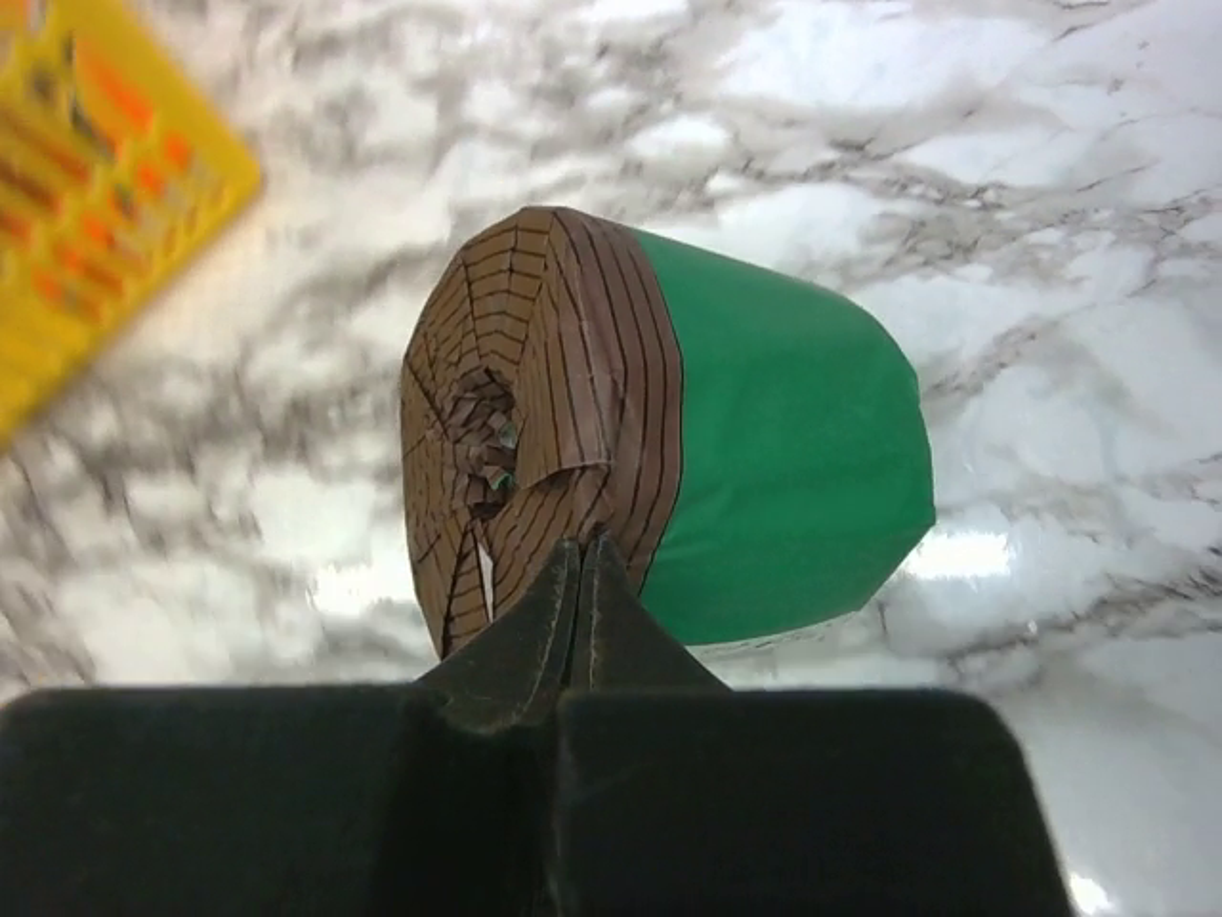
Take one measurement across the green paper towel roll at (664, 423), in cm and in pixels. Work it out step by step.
True size ≈ 13.6 cm
Endpoints: (404, 435), (919, 412)
Apparent size = √((919 - 404)² + (435 - 412)²) = 516 px
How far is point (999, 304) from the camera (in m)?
0.283
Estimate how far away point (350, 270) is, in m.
0.325
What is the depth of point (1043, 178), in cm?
28.9
